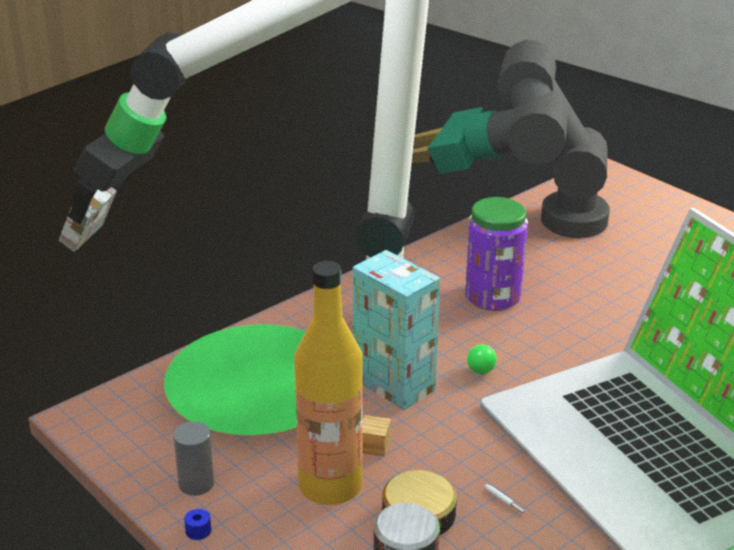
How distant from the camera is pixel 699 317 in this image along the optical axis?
1.52 metres

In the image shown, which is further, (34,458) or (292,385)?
(34,458)

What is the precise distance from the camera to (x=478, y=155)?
1.81 metres

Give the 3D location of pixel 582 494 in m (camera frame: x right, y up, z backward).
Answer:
(0.250, -0.256, -1.379)

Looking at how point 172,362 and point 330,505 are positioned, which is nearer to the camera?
point 330,505

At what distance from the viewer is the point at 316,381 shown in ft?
4.22

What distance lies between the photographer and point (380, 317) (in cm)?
148.8

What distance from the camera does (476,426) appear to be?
150.2 centimetres

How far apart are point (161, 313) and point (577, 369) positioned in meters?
1.87

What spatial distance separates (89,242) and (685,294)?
2396 millimetres

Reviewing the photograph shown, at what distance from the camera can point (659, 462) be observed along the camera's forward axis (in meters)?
1.43

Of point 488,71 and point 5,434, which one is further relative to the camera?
point 488,71

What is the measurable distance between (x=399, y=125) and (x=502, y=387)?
1.226ft

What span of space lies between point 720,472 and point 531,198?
723mm

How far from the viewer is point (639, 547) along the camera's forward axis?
1.31m

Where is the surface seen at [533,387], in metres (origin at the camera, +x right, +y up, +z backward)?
(0.218, -0.147, -1.552)

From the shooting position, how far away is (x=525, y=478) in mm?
1419
